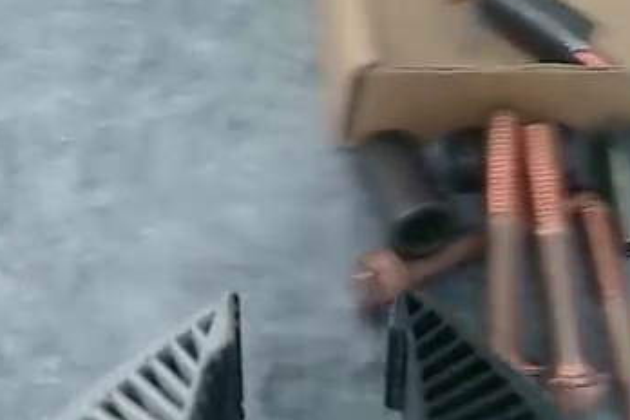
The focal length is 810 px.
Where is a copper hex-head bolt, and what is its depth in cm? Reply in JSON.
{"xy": [576, 384], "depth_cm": 18.8}
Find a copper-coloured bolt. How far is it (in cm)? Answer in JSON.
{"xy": [382, 276], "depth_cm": 19.5}
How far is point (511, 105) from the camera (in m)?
0.214
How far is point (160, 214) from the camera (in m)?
0.204
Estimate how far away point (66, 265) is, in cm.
19.8
